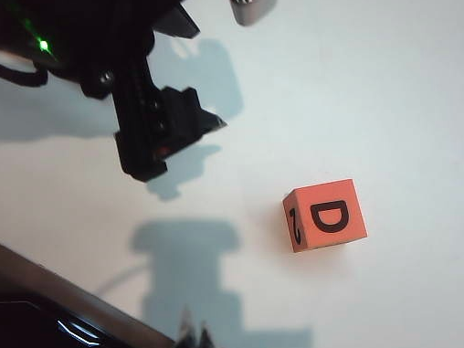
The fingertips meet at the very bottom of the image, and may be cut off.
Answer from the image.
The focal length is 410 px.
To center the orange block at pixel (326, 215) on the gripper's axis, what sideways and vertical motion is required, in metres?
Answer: 0.080 meters to the right, 0.124 meters down
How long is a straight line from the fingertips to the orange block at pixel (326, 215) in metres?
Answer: 0.261 meters
